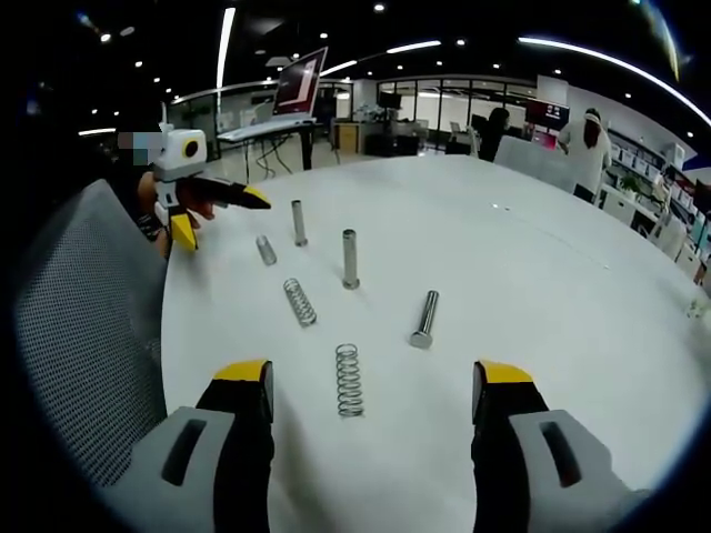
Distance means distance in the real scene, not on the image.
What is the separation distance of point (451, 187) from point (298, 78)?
2.061ft

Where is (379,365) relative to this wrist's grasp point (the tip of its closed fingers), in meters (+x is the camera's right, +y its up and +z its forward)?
(0.007, -0.014, 0.035)

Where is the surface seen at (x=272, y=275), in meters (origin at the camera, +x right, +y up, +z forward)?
(-0.101, -0.015, 0.247)

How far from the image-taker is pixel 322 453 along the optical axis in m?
0.105

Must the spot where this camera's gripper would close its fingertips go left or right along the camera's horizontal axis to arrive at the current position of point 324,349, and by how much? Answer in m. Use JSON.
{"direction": "left", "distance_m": 0.034}

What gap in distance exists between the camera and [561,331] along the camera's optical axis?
170 millimetres

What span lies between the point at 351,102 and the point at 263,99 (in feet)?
7.397

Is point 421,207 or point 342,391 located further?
point 421,207

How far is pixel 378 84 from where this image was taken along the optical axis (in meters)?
5.015

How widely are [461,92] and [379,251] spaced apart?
235.28 inches

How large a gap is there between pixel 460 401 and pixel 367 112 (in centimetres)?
569.2

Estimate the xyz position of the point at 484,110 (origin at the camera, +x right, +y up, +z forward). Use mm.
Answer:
(2720, 3421, 3966)

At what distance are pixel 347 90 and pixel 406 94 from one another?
5.003 feet

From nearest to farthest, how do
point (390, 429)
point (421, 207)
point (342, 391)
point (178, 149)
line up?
point (390, 429)
point (342, 391)
point (178, 149)
point (421, 207)

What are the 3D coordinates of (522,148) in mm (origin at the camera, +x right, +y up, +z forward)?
(799, 576, 883)

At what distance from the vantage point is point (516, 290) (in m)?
0.226

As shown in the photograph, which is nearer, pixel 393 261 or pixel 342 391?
pixel 342 391

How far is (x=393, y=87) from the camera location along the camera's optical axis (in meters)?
4.920

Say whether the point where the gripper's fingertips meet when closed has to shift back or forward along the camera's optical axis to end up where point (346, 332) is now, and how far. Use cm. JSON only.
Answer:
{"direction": "forward", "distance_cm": 6.1}

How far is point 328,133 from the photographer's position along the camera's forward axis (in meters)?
5.013

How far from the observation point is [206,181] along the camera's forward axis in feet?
0.848

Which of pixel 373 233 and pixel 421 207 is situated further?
pixel 421 207

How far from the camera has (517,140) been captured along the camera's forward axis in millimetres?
899

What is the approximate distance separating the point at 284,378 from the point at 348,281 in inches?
4.40

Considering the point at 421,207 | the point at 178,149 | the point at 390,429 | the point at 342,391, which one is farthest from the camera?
the point at 421,207

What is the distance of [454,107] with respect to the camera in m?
4.355

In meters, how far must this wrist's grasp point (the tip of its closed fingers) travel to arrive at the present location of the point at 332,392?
0.040
